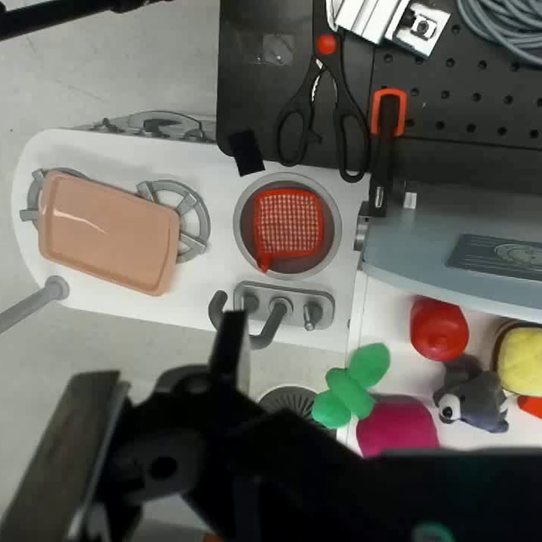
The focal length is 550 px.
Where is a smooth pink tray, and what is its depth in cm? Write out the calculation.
Pixel: (111, 234)
Endpoints: (39, 210), (177, 256)
Apparent size = √((177 - 39)² + (256 - 210)²) = 145 px
True size ≈ 22.7 cm
Distance from the camera = focal length × true size / apparent size = 550 × 22.7 / 145 = 86.1 cm
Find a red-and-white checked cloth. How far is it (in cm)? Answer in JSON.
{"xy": [290, 223], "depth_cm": 85.0}
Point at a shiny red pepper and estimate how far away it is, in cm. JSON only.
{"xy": [439, 327], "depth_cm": 36.6}
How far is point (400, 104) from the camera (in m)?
0.47
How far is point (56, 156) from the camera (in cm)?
84.7
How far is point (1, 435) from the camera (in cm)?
171.9
